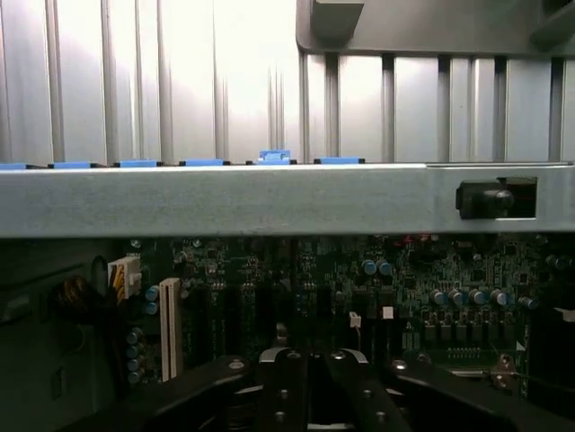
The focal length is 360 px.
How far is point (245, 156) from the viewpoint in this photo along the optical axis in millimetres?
249

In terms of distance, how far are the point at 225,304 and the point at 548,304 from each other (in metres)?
0.22

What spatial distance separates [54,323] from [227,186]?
155 mm

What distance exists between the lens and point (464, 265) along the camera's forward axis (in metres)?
0.23

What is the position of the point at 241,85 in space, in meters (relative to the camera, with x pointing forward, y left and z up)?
(0.246, 0.032, 0.094)

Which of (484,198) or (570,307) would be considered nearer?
(484,198)

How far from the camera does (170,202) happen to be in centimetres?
8.7

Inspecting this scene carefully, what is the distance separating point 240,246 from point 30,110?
177mm

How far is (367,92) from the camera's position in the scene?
246mm

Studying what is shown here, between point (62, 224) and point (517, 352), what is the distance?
0.28 m

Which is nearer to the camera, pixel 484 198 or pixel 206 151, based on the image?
pixel 484 198

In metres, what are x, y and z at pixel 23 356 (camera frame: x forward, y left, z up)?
(0.161, 0.121, -0.063)

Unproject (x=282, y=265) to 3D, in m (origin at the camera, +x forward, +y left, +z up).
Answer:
(0.238, 0.003, -0.030)

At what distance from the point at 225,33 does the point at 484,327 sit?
10.54 inches

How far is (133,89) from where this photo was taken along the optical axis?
24.6 cm

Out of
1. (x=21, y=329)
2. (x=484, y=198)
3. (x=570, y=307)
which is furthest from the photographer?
(x=570, y=307)

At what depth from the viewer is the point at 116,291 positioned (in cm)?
20.4

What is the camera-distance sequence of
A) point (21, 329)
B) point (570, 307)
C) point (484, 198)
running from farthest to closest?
1. point (570, 307)
2. point (21, 329)
3. point (484, 198)

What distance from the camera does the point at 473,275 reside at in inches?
9.25

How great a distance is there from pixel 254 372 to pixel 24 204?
0.07m

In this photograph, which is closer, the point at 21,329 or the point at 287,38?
the point at 21,329

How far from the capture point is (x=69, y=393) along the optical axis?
0.19m

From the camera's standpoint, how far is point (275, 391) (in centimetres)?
8.7
